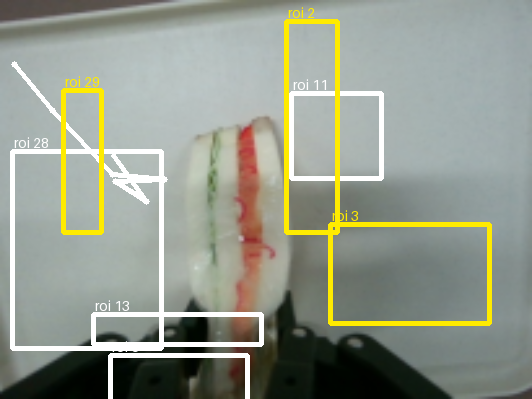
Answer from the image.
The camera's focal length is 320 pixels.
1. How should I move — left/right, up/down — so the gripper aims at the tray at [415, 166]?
4.0 inches right, 2.7 inches up
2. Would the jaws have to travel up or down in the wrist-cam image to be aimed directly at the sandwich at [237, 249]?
up
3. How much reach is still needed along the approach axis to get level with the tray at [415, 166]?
1.8 inches
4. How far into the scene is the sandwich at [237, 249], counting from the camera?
5.5 inches
